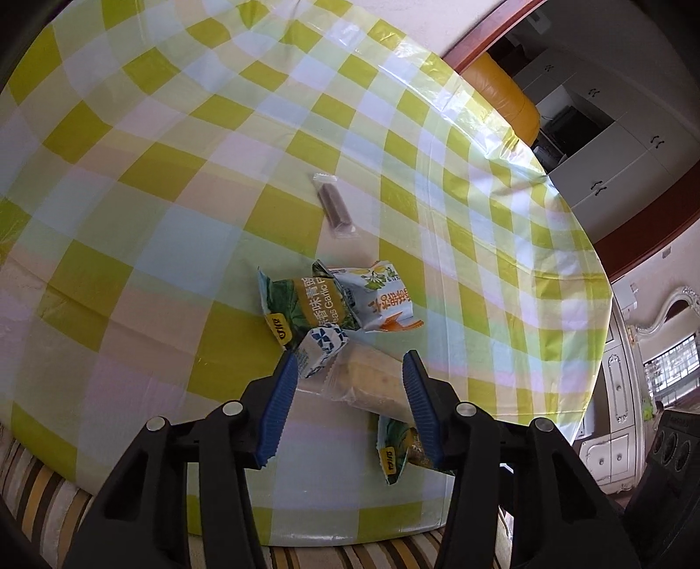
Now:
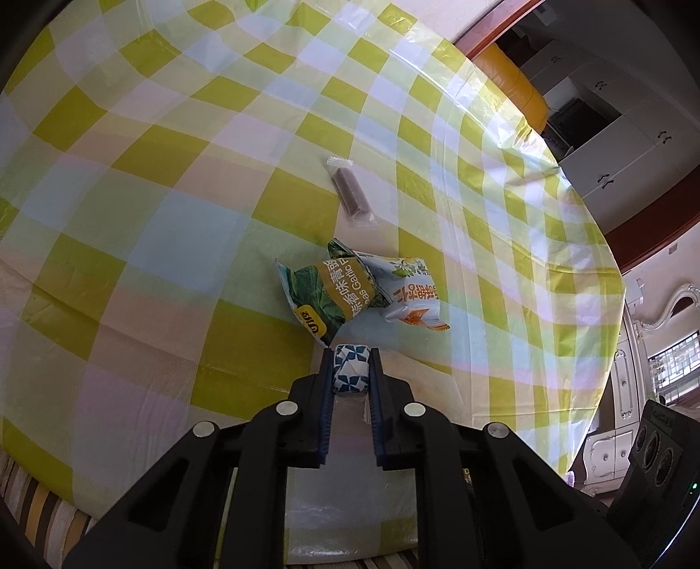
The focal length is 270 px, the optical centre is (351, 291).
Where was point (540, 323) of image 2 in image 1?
[524, 328]
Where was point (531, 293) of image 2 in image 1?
[515, 299]
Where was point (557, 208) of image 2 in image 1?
[544, 217]
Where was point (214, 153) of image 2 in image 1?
[210, 170]
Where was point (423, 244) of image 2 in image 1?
[403, 253]
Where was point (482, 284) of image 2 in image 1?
[463, 291]
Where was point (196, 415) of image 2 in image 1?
[191, 400]
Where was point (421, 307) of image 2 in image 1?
[395, 312]
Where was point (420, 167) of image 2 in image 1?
[404, 180]
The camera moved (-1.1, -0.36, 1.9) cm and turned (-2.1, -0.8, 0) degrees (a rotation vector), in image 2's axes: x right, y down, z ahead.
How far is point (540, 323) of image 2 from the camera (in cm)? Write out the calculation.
Same point in image 1: (524, 328)
Lens distortion: too large to triangulate
Depth ≈ 33.1 cm
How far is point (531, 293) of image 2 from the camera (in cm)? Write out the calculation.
Same point in image 1: (515, 299)
Lens distortion: too large to triangulate
Depth ≈ 34.5 cm
